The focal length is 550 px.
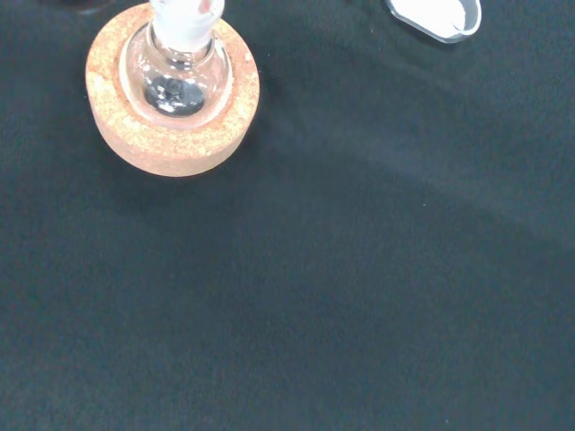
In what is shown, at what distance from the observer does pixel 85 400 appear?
0.803ft

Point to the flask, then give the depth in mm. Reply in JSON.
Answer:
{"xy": [176, 80], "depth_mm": 237}

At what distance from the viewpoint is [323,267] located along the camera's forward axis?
0.28m

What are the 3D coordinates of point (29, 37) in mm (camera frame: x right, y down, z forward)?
(-126, -87, 269)

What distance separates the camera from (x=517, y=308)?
0.31 m

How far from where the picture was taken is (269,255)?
0.914 ft

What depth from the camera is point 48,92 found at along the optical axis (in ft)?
0.87

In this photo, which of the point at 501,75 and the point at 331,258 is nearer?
the point at 331,258

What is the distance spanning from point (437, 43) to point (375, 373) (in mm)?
195

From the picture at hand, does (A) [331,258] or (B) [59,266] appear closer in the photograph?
(B) [59,266]

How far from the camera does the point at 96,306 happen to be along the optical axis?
0.831ft

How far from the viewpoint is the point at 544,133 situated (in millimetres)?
337

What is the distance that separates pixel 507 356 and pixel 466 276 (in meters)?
0.05

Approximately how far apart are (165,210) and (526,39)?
0.814 feet

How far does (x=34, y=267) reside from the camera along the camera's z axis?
0.819ft

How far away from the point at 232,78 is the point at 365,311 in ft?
0.44

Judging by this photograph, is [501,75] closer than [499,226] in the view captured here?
No

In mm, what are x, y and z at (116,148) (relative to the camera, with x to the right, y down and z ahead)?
(-82, -32, 260)
